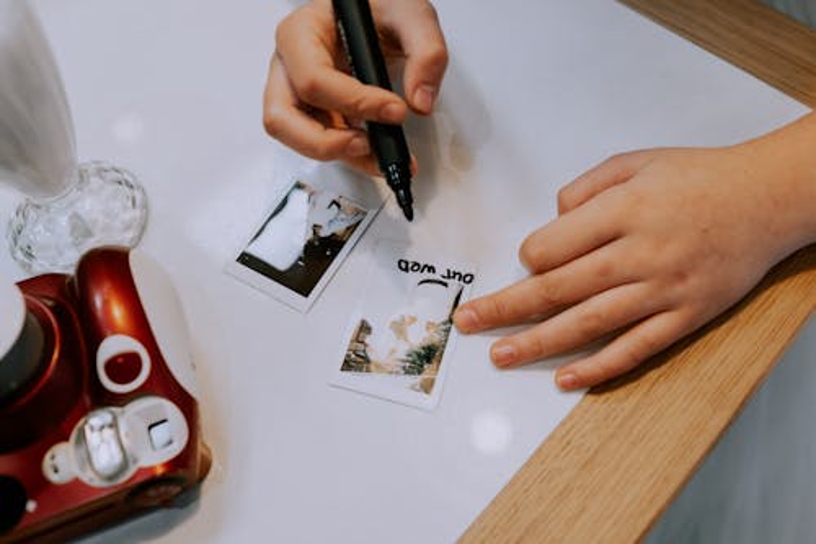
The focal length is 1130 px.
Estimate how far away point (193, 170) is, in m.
0.593
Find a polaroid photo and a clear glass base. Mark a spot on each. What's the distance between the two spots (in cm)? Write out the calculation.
Polaroid photo: pixel (403, 327), depth ~ 55.1 cm
Clear glass base: pixel (79, 219), depth ~ 58.5 cm
Offset in the image plane ~ 17.7 cm
Depth offset = 58.5 - 55.1 = 3.4 cm
Total distance = sqrt(offset in the image plane**2 + depth offset**2) = sqrt(17.7**2 + 3.4**2) = 18.0 cm
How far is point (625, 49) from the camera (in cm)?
61.2
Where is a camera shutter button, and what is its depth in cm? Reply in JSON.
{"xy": [121, 363], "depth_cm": 49.1}
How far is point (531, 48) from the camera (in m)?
0.619
